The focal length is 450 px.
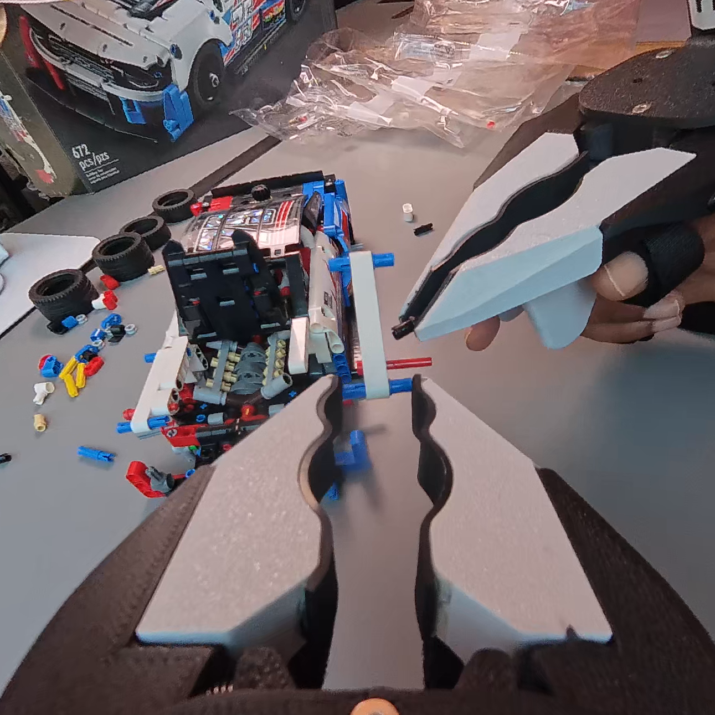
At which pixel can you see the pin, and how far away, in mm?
(400, 332), 162 mm

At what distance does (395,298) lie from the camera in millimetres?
325

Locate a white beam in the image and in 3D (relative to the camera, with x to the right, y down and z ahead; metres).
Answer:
(367, 323), at (0.004, -0.010, 0.157)

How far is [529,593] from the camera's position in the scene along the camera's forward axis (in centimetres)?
6.3

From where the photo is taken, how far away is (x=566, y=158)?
6.94 inches

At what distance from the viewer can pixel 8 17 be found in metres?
0.471

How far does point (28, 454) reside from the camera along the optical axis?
0.889ft

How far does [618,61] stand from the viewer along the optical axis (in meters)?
0.438

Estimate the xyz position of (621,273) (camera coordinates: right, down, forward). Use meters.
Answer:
(0.090, -0.027, 0.154)

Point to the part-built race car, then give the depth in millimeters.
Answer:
[249, 305], 234 millimeters

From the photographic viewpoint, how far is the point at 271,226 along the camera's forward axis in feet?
0.901

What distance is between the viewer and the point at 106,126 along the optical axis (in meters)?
0.546

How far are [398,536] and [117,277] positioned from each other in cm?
33.5

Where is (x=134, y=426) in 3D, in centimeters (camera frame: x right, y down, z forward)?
(-10.1, 3.4, 20.7)

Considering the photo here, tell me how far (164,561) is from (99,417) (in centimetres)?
24.9
